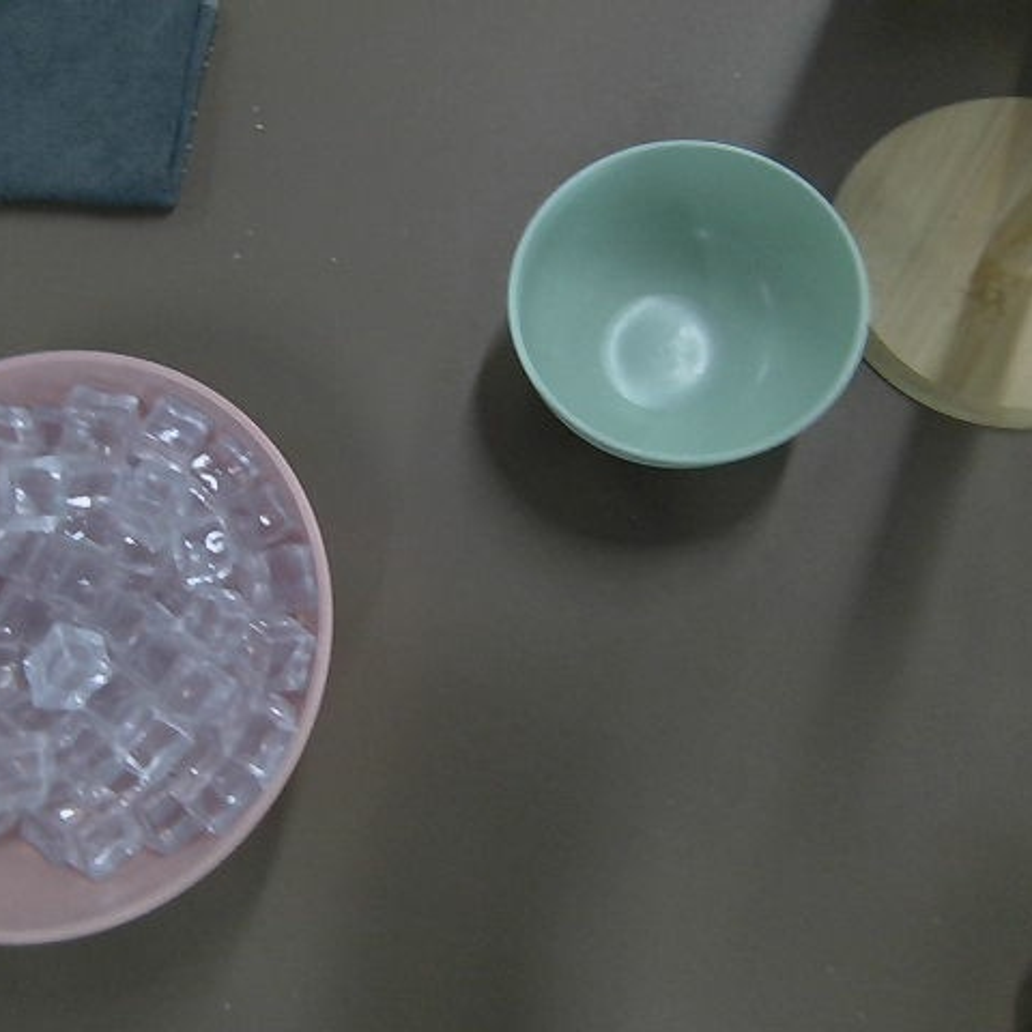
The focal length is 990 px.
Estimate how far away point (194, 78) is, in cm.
48.4
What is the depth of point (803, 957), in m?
0.369
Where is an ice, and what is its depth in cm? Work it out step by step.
Location: (69, 665)
Opposite edges: (24, 666), (110, 666)
Size in the image = 110 - 24 = 86 px
Physical size ≈ 3.1 cm
Depth = focal length * physical size / size in the image = 990 * 3.1 / 86 = 35.7 cm
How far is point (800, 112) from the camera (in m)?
0.450
